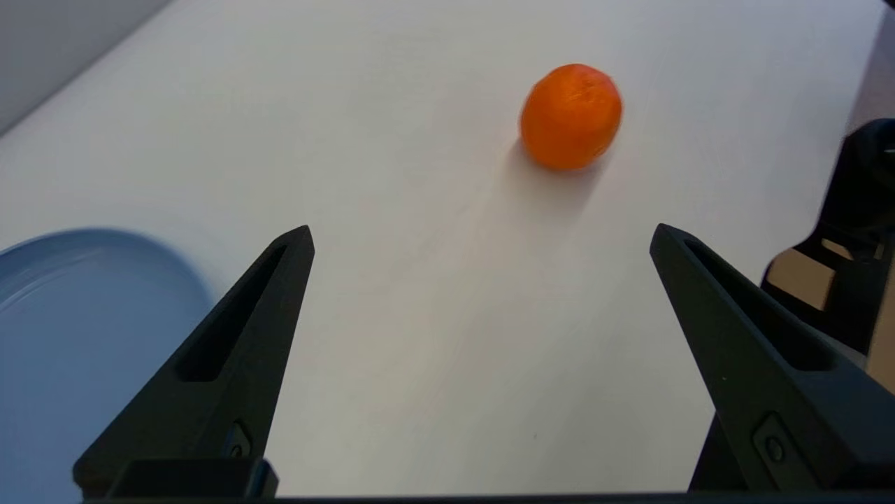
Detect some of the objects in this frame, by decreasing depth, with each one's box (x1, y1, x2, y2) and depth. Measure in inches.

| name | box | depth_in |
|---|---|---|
| orange ball | [520, 64, 622, 171] | 12.4 |
| blue plate | [0, 230, 211, 503] | 12.1 |

